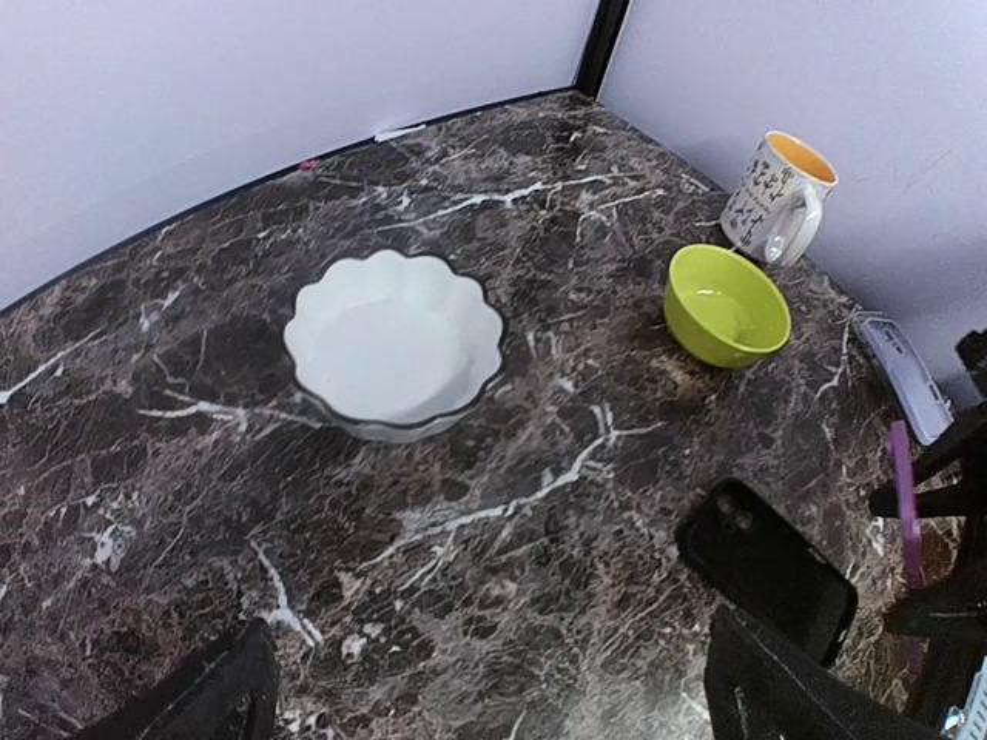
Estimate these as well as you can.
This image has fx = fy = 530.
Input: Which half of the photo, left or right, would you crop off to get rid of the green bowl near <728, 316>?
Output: Right
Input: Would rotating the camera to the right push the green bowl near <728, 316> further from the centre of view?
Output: No
